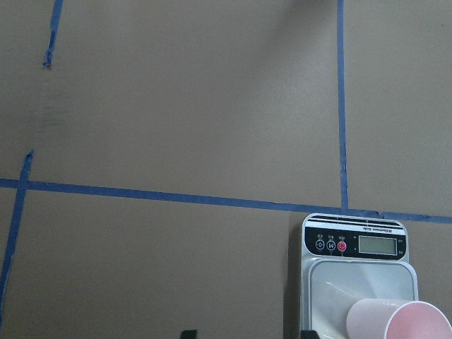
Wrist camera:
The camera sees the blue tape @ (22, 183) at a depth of 379 millimetres.
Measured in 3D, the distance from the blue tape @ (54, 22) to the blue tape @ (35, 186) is 214 millimetres.
